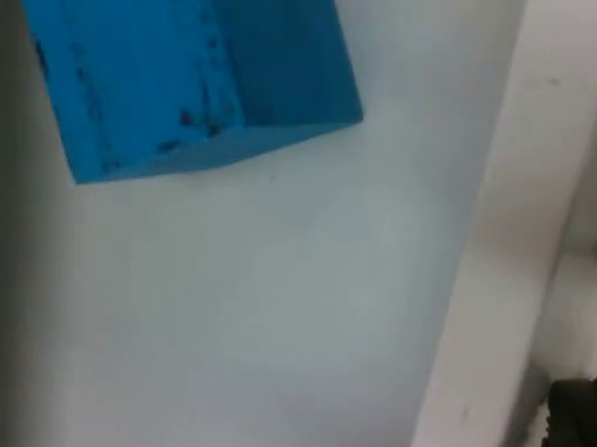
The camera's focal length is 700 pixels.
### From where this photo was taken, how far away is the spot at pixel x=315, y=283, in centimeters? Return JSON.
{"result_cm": 19.4}

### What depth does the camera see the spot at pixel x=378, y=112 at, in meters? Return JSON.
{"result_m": 0.176}

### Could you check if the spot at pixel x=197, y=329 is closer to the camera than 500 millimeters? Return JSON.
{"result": true}

